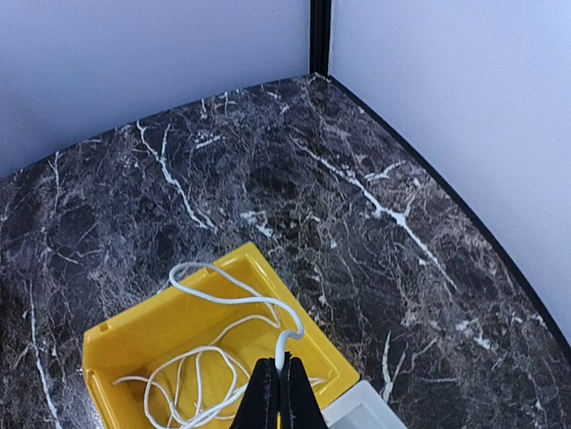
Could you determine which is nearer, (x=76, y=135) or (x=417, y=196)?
(x=417, y=196)

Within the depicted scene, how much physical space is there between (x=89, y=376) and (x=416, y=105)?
489 millimetres

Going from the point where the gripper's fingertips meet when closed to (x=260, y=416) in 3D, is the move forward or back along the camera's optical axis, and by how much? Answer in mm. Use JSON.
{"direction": "back", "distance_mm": 32}

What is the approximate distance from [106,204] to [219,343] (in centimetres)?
23.9

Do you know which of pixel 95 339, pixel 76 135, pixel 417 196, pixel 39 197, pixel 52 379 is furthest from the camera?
pixel 76 135

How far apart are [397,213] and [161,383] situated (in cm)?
29.4

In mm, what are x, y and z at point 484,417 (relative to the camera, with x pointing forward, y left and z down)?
(183, -182, 177)

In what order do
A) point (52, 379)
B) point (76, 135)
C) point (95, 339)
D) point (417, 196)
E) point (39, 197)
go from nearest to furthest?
point (95, 339)
point (52, 379)
point (417, 196)
point (39, 197)
point (76, 135)

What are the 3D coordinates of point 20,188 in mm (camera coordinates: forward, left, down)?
(388, 431, -45)

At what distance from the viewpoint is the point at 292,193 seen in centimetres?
35.1

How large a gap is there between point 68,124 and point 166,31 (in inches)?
9.73

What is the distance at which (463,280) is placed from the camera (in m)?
0.270

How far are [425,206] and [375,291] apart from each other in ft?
0.427

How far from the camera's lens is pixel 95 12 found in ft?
1.144

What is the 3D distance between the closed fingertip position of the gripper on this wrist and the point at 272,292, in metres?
0.101

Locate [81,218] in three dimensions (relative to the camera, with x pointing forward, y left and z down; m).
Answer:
(0.341, 0.253, 0.004)

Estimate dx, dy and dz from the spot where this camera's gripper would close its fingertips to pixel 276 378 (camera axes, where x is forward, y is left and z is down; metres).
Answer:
(-0.014, 0.001, -0.005)

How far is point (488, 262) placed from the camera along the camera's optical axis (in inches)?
11.01

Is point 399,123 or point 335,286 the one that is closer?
point 335,286

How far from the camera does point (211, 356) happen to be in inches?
9.24

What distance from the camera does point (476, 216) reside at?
0.327 meters

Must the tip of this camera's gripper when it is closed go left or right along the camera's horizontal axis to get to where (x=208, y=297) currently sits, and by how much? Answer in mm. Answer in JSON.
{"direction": "left", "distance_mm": 47}

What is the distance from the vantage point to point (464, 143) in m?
0.327

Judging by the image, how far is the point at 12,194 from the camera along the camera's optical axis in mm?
380

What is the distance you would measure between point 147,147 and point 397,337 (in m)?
0.407

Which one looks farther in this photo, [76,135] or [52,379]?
[76,135]

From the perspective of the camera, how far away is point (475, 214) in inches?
13.16
